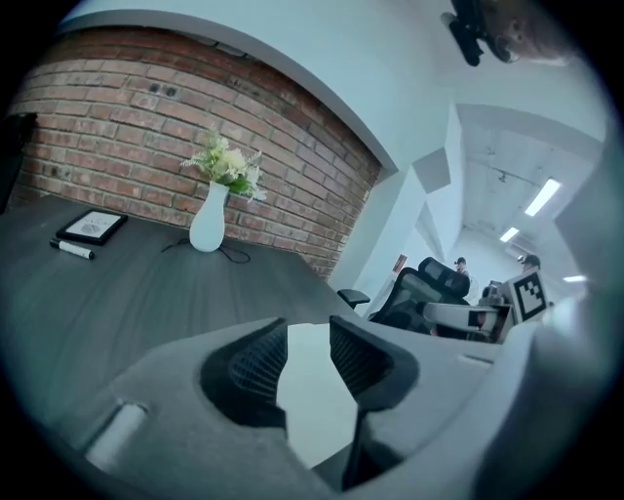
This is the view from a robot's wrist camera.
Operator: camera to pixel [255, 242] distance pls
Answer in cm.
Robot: 62.6 cm.
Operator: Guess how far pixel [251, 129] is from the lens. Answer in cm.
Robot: 42.3 cm.
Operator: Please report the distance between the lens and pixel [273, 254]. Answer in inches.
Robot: 23.6 in.
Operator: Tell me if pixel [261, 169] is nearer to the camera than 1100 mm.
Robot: Yes.
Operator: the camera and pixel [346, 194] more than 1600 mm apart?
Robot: No.
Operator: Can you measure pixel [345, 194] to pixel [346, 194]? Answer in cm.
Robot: 0.7 cm.
